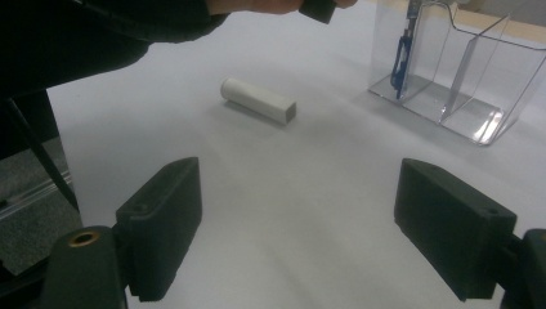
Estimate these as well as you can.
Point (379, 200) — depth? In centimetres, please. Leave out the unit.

21.2

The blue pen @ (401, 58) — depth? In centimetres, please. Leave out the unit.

25.1

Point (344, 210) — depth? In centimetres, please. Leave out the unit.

20.9

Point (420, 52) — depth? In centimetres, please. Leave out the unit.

23.2

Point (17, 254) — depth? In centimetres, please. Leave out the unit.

101.6

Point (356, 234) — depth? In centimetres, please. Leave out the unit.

19.5

